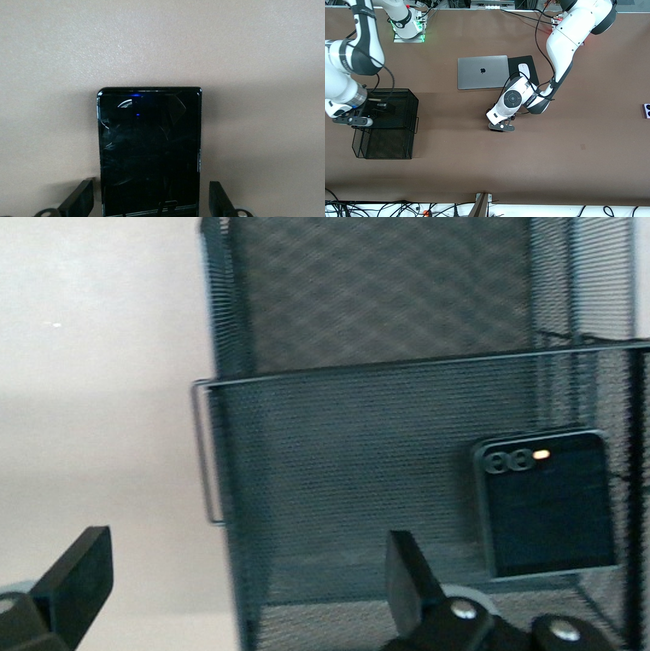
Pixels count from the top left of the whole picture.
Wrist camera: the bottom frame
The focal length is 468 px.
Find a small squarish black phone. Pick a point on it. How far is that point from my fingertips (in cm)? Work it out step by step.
Where the fingertips would meet: pixel (252, 541), depth ≈ 16.4 cm
Small squarish black phone: pixel (545, 503), depth ≈ 26.1 cm
Forward = object depth − fingertip depth = 26.1 − 16.4 = 9.7 cm
Right of the fingertips ≈ 15.9 cm
Down from the fingertips ≈ 1.5 cm
Total distance = √(forward² + right² + down²) = √(9.7² + 15.9² + 1.5²) = 18.7 cm
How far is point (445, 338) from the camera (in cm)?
39.0
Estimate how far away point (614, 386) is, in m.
0.279
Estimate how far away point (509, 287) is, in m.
0.383
